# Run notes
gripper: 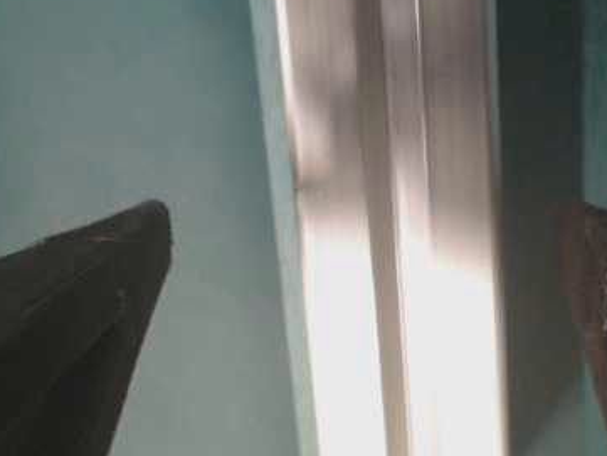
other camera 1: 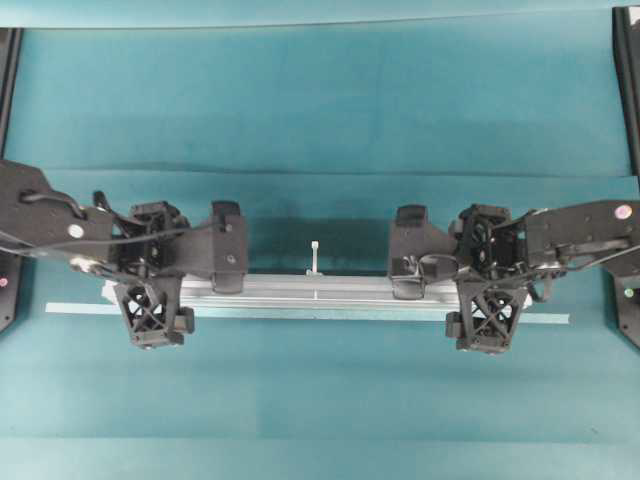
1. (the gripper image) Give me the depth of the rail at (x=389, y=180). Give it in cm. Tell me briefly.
It's roughly 16.2 cm from the lens.
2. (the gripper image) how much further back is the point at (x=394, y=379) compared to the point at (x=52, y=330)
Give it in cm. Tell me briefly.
5.8 cm farther.
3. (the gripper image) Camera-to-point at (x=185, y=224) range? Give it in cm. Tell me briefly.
Approximately 22.5 cm.
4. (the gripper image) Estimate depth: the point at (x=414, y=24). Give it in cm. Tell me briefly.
I'd estimate 15.0 cm.
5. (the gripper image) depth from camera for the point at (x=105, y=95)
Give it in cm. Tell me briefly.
The depth is 21.5 cm.
